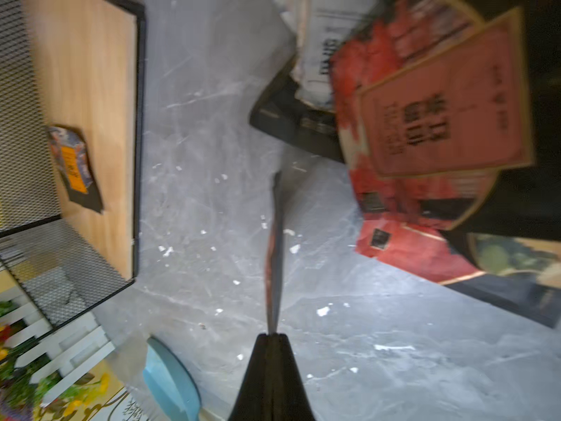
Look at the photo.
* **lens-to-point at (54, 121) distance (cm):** 25.5
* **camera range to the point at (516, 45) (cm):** 6.5
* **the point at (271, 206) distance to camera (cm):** 17.9
